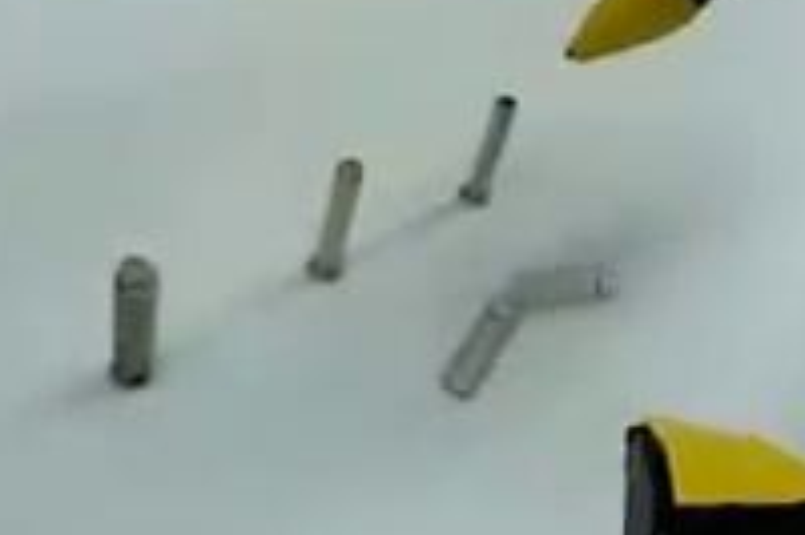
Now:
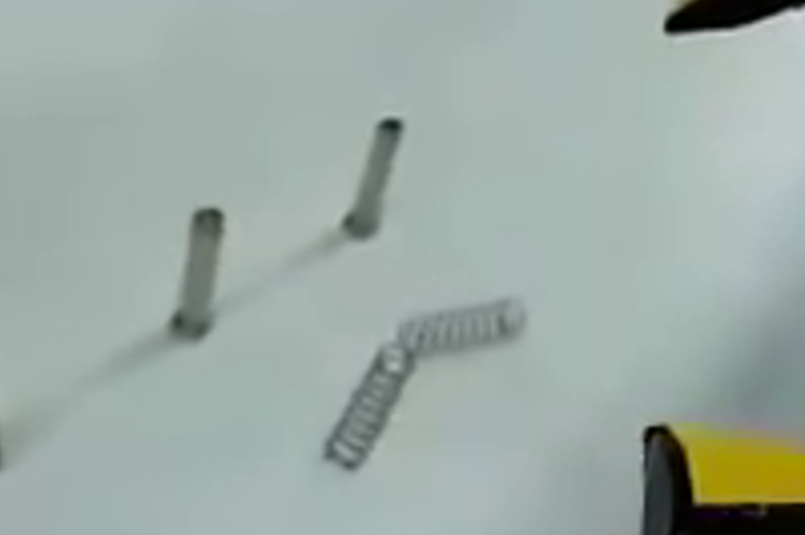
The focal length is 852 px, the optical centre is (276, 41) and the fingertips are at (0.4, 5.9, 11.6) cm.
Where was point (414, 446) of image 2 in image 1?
[521, 388]
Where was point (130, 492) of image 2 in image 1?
[267, 410]
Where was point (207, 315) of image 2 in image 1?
[339, 262]
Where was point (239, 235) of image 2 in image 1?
[370, 191]
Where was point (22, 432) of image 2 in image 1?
[170, 354]
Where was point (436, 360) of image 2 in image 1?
[541, 313]
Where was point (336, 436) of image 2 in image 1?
[451, 373]
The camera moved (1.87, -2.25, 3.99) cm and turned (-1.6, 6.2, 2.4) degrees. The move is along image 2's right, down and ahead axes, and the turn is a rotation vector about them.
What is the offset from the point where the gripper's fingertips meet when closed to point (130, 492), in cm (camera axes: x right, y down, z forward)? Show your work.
Match in image 1: (267, 410)
Lens distortion: too large to triangulate
Estimated depth ≈ 24.8 cm
Right of the camera ≈ -4.8 cm
Down from the camera ≈ 14.8 cm
From the fingertips = (right, down, depth) − fingertips = (-4.8, 14.8, 24.8) − (0.4, 5.9, 11.6) = (-5.2, 8.9, 13.2) cm
Between the fingers? no
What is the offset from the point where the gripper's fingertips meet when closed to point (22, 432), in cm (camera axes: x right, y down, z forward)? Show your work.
Match in image 1: (170, 354)
Lens distortion: too large to triangulate
Estimated depth ≈ 26.0 cm
Right of the camera ≈ -8.7 cm
Down from the camera ≈ 13.3 cm
From the fingertips = (right, down, depth) − fingertips = (-8.7, 13.3, 26.0) − (0.4, 5.9, 11.6) = (-9.1, 7.4, 14.4) cm
Between the fingers? no
